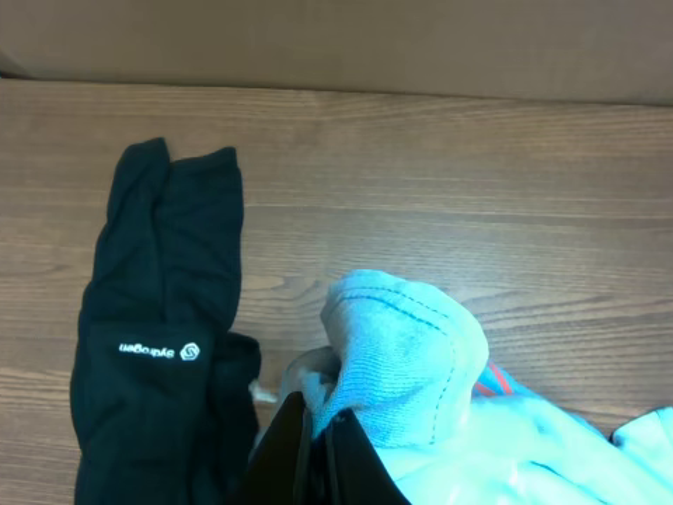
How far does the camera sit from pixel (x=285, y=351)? approx. 503 millimeters
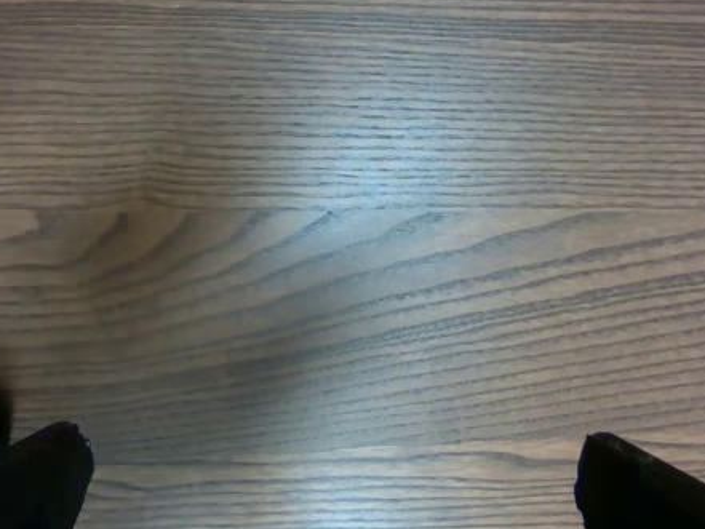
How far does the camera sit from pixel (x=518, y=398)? approx. 273 millimeters
